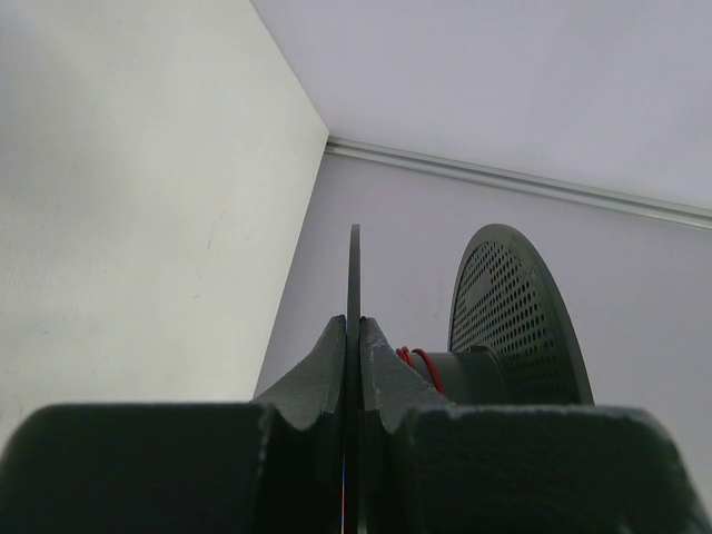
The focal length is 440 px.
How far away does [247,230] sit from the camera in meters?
0.642

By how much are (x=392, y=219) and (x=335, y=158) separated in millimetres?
177

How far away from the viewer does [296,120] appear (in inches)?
27.66

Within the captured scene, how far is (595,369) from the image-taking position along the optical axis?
0.764 meters

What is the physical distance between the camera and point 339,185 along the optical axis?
89.7cm

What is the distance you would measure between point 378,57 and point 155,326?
0.426 m

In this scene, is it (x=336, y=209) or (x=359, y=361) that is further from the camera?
(x=336, y=209)

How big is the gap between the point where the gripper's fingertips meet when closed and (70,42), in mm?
325

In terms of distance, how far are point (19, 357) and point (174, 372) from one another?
0.730 ft

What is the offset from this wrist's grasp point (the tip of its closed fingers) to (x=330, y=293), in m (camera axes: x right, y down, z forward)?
(-0.054, 0.021, 0.726)

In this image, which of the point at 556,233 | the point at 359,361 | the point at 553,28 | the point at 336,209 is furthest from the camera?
the point at 336,209

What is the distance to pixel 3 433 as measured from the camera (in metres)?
0.343

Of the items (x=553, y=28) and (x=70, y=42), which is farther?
(x=553, y=28)

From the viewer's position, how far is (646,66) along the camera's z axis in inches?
17.25

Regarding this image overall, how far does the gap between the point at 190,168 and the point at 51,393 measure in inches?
10.17

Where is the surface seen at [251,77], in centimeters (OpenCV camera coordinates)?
(-13.5, -24.9, 54.9)

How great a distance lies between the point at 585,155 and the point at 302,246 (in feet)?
1.747

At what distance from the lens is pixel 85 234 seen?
0.370 metres

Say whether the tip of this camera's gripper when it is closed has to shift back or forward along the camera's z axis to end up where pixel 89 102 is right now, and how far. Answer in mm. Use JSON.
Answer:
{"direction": "forward", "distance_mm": 193}

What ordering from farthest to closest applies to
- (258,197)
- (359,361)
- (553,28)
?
(258,197), (553,28), (359,361)

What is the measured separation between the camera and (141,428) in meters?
0.032

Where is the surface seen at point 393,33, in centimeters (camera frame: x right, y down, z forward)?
(4.0, -27.7, 50.0)

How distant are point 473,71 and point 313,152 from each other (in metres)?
0.356

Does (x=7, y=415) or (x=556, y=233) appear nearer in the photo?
(x=7, y=415)

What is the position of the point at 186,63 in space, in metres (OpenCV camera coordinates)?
(-0.173, -0.210, 0.433)

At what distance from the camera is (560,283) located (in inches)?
31.29

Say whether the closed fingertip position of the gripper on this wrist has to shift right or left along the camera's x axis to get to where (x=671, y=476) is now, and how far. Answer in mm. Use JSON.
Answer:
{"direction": "right", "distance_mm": 24}
